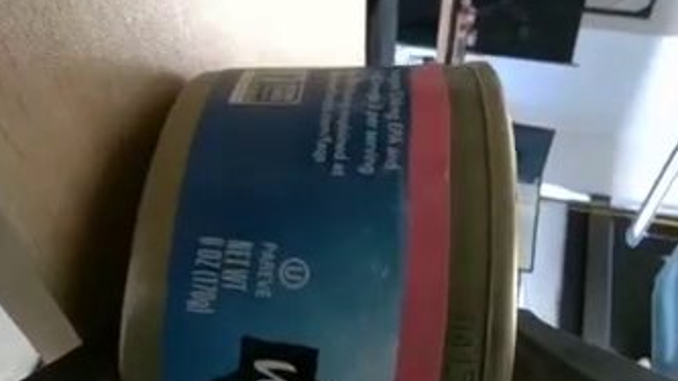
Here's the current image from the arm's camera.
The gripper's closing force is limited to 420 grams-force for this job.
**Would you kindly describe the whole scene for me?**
A gold-coloured can with a blue label and a red band fills the middle of the view, turned on its side. A plain tan surface is on the left. On the right, the background is blurry, with dark shapes and pale areas.

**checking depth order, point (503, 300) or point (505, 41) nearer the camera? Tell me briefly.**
point (503, 300)

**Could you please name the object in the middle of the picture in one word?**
Can

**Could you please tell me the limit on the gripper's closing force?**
420 grams-force

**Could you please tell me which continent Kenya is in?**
Kenya is in Africa.

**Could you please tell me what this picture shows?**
It shows a close-up, sideways view of a metal can with a blue label and a red stripe, with a blurry room in the background.

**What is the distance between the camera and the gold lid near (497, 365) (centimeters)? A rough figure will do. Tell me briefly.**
I'd estimate 8 cm.

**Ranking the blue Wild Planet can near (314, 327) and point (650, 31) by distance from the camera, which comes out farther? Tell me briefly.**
Point (650, 31) is the farther one.

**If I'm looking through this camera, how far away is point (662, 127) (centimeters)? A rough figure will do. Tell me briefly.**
471 cm from the camera.

